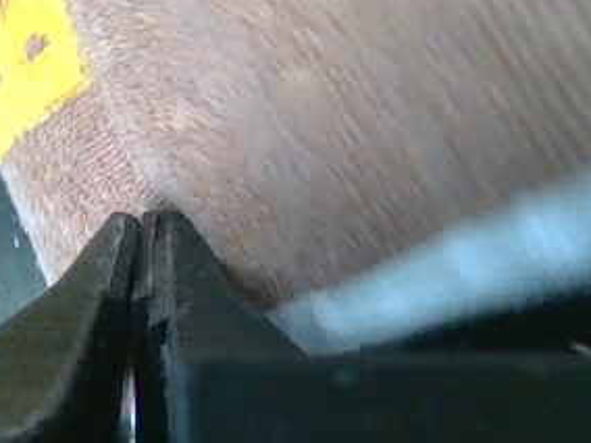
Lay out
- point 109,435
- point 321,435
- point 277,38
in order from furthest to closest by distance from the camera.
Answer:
1. point 277,38
2. point 109,435
3. point 321,435

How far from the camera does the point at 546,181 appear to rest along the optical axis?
96 mm

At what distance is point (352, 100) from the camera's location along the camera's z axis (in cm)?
11.1

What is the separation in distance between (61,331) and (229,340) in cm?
1.7

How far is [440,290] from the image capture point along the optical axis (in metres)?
0.111

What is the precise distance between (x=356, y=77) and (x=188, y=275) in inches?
1.24

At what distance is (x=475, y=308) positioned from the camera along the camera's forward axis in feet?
0.354

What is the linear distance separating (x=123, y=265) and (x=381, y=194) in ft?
0.112

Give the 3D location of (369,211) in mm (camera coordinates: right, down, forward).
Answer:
(9, -1, 115)

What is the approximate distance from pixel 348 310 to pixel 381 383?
0.087 m

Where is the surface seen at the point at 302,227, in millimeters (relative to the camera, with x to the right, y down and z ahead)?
(1, 1, 124)

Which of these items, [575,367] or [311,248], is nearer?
[575,367]

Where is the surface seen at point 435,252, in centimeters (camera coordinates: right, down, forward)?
(1.6, 0.3, 10.9)

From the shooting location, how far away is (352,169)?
0.114 meters

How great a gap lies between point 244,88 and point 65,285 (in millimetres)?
38

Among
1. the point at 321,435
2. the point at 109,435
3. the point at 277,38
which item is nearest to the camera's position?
the point at 321,435

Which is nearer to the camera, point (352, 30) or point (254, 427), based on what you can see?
point (254, 427)

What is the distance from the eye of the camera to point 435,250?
0.358 ft

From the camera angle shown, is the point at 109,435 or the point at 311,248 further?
the point at 311,248

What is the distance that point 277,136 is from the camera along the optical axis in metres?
0.122

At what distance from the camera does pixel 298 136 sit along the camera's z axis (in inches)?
4.70

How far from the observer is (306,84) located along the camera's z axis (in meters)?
0.115

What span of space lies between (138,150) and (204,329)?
6.3cm
